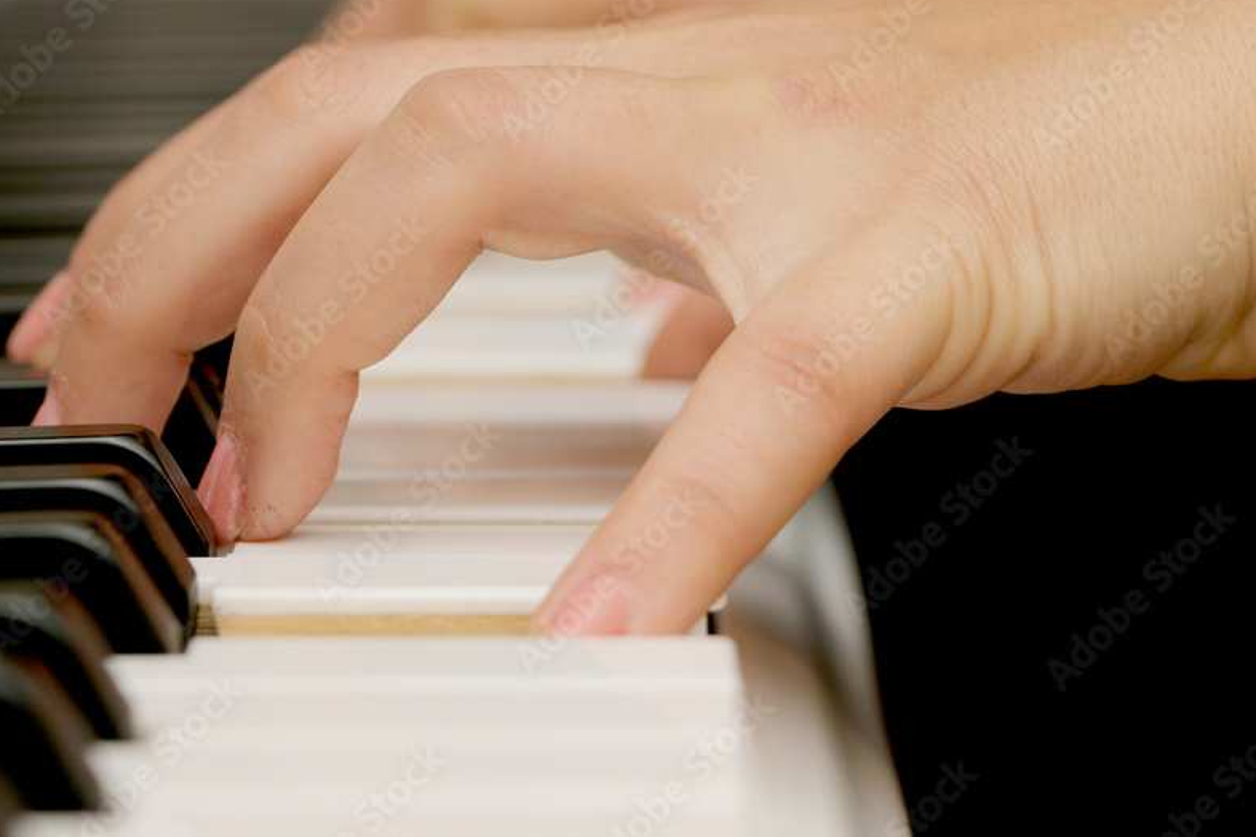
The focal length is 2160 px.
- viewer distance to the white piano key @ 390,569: 24.9 centimeters
